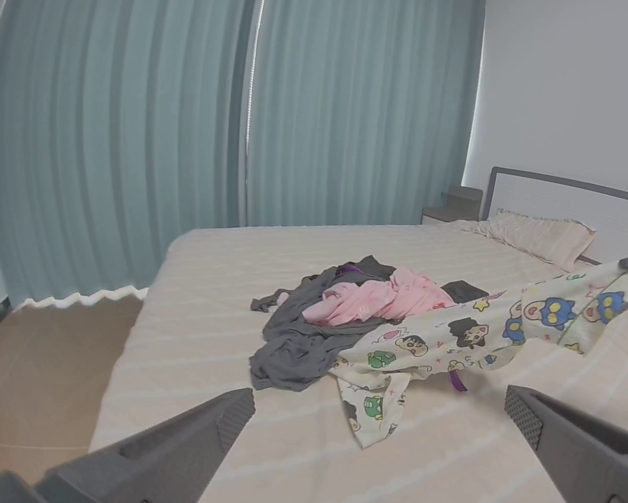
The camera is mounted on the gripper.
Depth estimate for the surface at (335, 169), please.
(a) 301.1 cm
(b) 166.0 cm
(b) 166.0 cm
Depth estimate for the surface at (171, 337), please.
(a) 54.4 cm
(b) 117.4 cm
(a) 54.4 cm
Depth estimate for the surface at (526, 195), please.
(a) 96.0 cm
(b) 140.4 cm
(b) 140.4 cm
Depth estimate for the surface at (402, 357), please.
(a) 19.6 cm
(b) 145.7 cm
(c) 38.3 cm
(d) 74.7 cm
(c) 38.3 cm
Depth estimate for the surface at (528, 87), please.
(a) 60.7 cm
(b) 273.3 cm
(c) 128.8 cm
(c) 128.8 cm
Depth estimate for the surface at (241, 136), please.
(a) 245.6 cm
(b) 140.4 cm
(b) 140.4 cm
